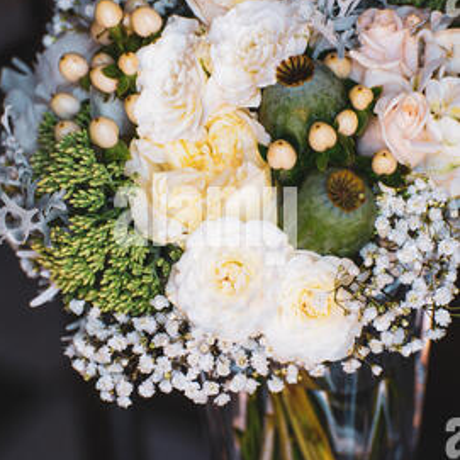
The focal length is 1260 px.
Say the depth of the cream rose located at 199,201. Report lengths in mm. Just the number.
=> 611
i need the depth for the green sedum cluster located at 95,228
Report lengths in mm. Just the number.
=> 638
Identify whichever of point 177,228 and point 372,425 lies farther from the camera.
=> point 372,425
More than 380 mm between the camera and point 370,46?
=> Yes
Estimate depth: point 328,238. Report lengths in mm. Just the number.
=> 609
What's the spatial distance between the cream rose located at 199,201 and point 328,238, in mm? Just the number.
=> 65
